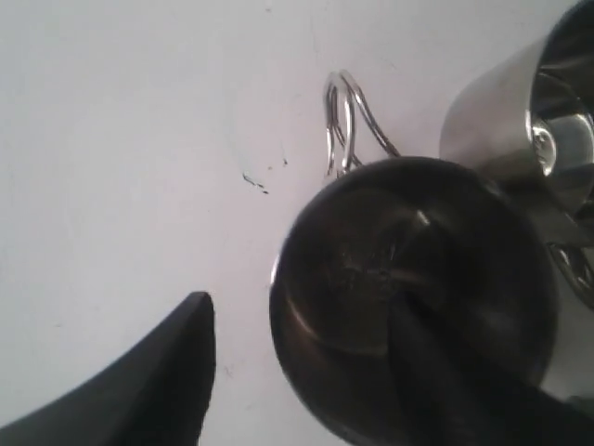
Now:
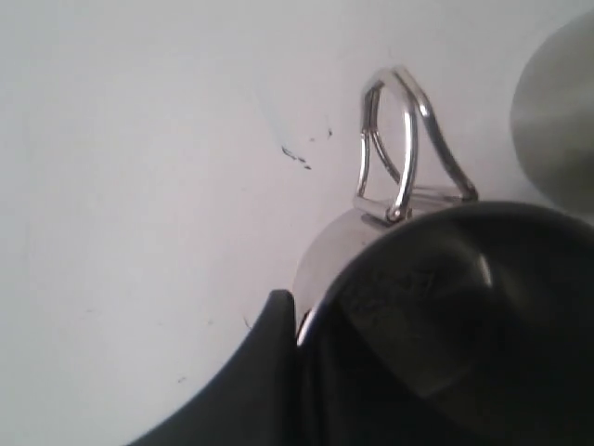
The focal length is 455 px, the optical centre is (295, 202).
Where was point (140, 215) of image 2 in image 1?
[113, 235]
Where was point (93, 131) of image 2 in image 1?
[71, 160]
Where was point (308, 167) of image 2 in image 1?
[266, 192]
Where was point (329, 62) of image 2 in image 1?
[284, 101]
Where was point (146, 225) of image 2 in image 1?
[118, 244]
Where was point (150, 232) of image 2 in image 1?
[122, 251]
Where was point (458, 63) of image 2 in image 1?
[394, 103]
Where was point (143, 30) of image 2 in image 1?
[119, 71]
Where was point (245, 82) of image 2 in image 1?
[210, 117]
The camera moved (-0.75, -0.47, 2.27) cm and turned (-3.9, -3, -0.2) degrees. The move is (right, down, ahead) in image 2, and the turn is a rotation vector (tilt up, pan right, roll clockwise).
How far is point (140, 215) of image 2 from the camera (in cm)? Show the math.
Match in image 1: (113, 235)
Lens distortion: small
Corrected for the turn = (113, 235) rotated by (3.9, 3, 0.2) degrees = (140, 203)
Disparity in y = 203 − 215 = -12 px
Pixels from centre = 203 − 202 = 1 px
Depth = (focal length × move down − pixels from centre × move ahead) / disparity = (455 × (-0.47) − 1 × 2.27) / (-12) = (-213.85 − 2.27) / (-12) = -216.12 / (-12) = 18.0 cm
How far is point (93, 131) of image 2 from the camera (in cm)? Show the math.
Match in image 1: (71, 160)
Lens distortion: small
Corrected for the turn = (71, 160) rotated by (3.9, 3, 0.2) degrees = (98, 129)
Disparity in x = 98 − 93 = 5 px, too small to triangulate
Estimated depth ≈ 18.2 cm
